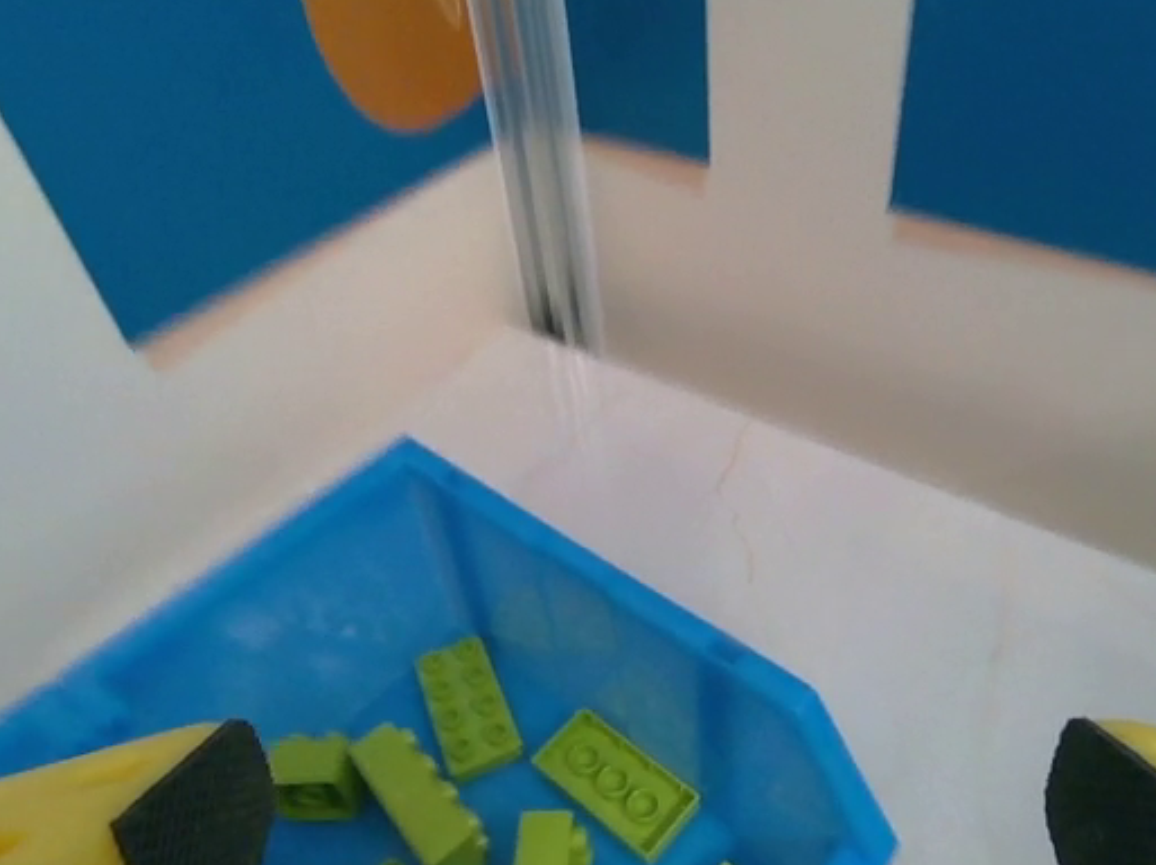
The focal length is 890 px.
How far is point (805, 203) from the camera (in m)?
0.492
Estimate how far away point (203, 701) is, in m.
0.331
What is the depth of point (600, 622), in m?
0.326
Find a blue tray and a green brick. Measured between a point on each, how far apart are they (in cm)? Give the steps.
Blue tray: pixel (303, 636), depth ≈ 35.8 cm
Green brick: pixel (602, 771), depth ≈ 35.9 cm
Gap in the image plane ≈ 13.3 cm
Depth gap = 35.9 − 35.8 = 0.1 cm
Distance = √(gap in the image plane² + depth gap²) = √(13.3² + 0.1²) = 13.3 cm
